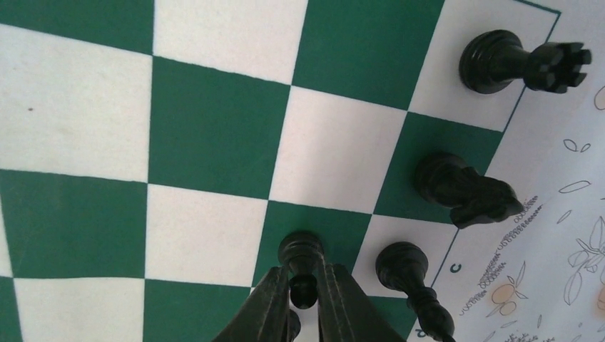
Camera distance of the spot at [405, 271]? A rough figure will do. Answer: Roughly 11 centimeters
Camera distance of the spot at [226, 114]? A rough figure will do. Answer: Roughly 9 centimeters
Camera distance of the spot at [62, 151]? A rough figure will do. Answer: Roughly 8 centimeters
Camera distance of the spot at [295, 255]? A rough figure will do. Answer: Roughly 10 centimeters
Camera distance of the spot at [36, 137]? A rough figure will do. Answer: Roughly 8 centimeters
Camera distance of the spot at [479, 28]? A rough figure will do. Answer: Roughly 9 centimeters
